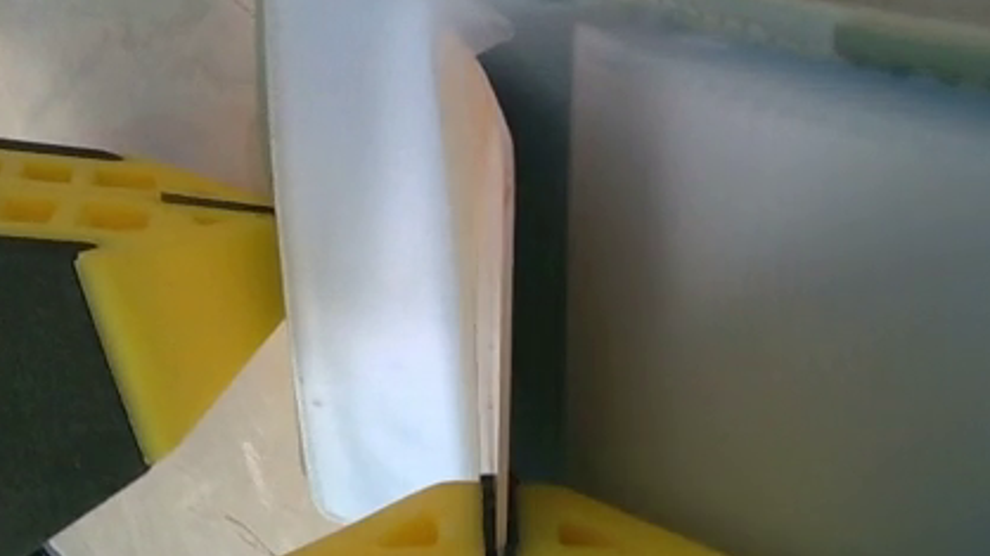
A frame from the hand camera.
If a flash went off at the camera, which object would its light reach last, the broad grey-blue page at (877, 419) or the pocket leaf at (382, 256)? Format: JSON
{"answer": "the pocket leaf"}
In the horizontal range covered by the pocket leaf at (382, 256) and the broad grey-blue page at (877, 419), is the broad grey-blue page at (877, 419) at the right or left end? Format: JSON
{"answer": "right"}
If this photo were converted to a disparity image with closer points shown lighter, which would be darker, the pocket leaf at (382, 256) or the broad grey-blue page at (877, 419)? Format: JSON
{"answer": "the pocket leaf"}
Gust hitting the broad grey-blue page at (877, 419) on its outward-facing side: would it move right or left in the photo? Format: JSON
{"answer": "left"}
